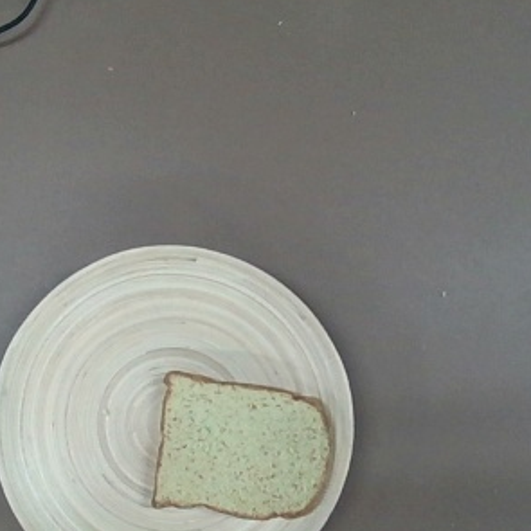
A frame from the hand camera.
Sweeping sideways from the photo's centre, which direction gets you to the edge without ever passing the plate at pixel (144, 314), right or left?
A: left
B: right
B
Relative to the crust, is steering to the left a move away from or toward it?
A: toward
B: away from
A
